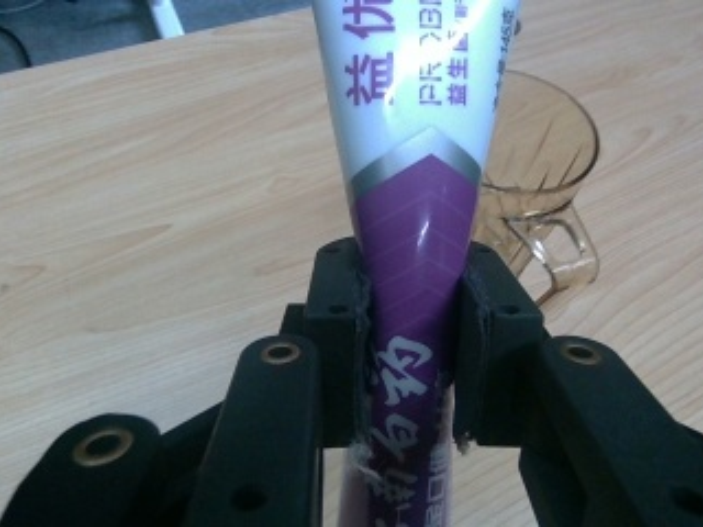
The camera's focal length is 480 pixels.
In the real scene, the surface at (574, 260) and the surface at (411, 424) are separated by 4.7 inches, point to point.
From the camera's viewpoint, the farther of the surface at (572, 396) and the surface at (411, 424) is the surface at (411, 424).
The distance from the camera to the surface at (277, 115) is 13.6 inches.
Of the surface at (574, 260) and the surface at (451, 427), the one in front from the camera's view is the surface at (451, 427).
